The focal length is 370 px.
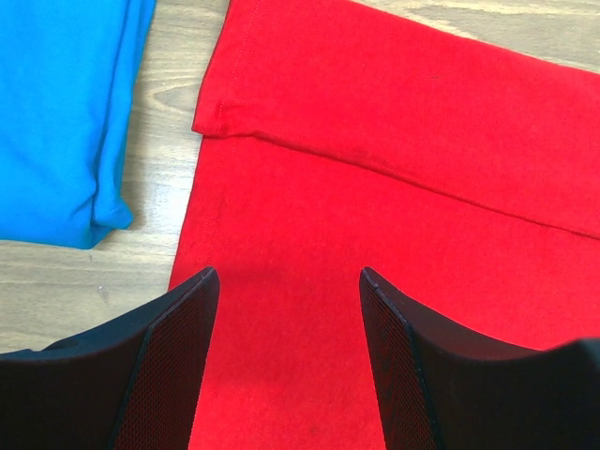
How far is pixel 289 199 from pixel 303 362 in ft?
0.354

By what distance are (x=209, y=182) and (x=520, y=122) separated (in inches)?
8.53

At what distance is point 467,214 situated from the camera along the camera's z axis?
0.252 m

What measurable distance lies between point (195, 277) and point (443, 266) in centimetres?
18.0

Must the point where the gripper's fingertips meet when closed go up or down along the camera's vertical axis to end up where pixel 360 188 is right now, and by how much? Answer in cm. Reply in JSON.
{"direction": "up", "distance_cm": 4.6}

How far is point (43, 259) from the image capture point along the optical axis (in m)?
0.229

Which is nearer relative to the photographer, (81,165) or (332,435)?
(81,165)

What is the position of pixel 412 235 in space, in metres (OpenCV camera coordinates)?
(0.074, 0.004, 0.249)

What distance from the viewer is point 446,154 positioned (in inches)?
9.68

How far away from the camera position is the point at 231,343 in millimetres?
238

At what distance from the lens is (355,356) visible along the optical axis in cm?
24.5

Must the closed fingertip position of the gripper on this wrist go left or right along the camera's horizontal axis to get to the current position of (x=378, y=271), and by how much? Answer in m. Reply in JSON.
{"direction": "right", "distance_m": 0.057}

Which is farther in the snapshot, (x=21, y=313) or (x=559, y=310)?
(x=559, y=310)

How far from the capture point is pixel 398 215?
248mm

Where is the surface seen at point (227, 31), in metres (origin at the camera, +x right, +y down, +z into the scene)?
(-0.048, -0.126, 0.232)

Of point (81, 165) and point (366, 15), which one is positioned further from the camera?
point (366, 15)

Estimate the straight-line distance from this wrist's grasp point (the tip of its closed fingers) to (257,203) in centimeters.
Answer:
10.0

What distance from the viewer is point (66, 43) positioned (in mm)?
208

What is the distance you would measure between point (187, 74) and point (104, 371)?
0.716 ft

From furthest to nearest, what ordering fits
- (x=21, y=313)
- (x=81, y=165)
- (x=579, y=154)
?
(x=579, y=154) > (x=21, y=313) > (x=81, y=165)

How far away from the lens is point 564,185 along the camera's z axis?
0.255 meters

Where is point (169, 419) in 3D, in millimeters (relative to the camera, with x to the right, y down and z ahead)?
(-35, 49, 95)

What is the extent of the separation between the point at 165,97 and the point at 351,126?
122 millimetres

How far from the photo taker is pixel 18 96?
20.4 centimetres

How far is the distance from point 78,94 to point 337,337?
0.214 m

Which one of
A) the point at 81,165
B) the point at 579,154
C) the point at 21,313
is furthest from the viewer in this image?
the point at 579,154

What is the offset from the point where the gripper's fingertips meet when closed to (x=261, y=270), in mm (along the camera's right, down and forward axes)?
(-21, 8, 91)
